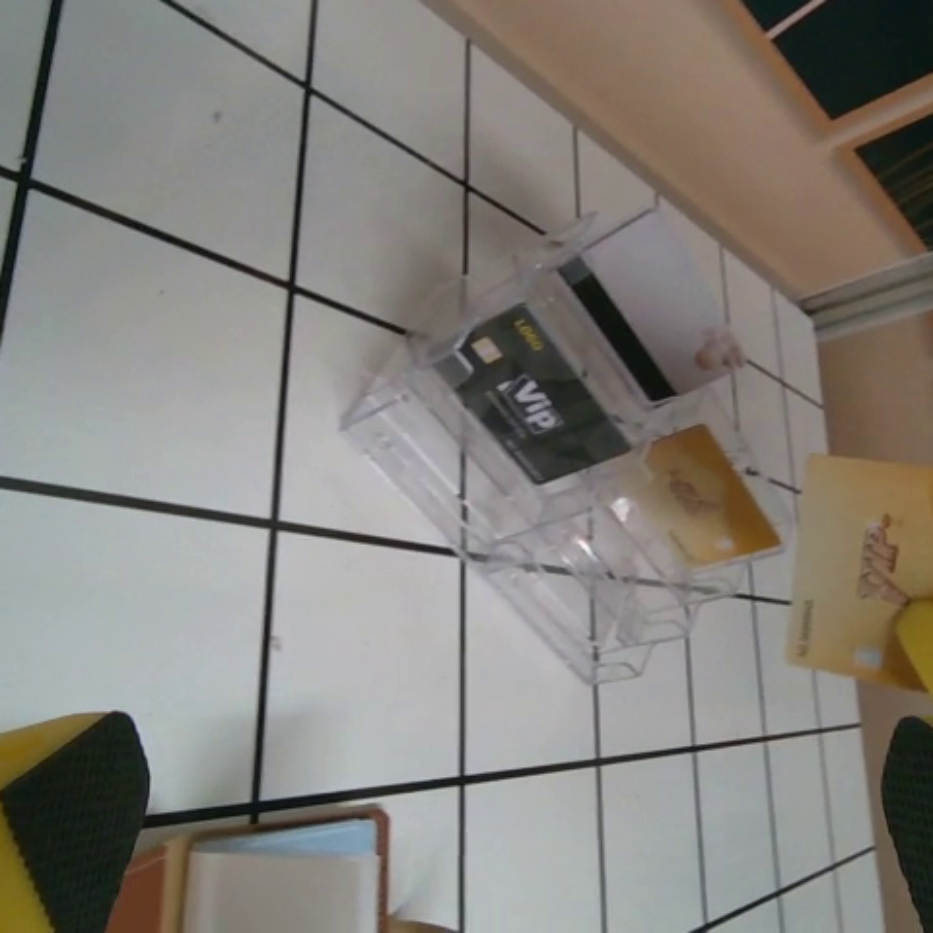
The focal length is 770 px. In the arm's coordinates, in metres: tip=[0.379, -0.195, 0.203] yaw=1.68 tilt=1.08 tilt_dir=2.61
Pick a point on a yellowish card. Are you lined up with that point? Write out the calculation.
Yellowish card: pixel (893, 533)
Spot straight below the gripper: (1, 734)
Error right in the picture ≈ 0.182 m
Error up in the picture ≈ 0.062 m
Picture right, in the arm's axes = (cos(yaw), sin(yaw)) = (cos(1.68), sin(1.68)) = (-0.109, 0.994)
Picture up, in the arm's axes = (-sin(yaw), cos(yaw)) = (-0.994, -0.109)
Move = error right · picture right + error up · picture up = 0.182 · (-0.109, 0.994) + 0.062 · (-0.994, -0.109) = (-0.081, 0.174) m
Goal = tip + move = (0.379, -0.195) + (-0.081, 0.174) = (0.298, -0.021) m
Length of the move = √((-0.081)² + 0.174²) = 0.192 m
Lined up (within 0.02 m)? 0.192 ≥ 0.02, so no
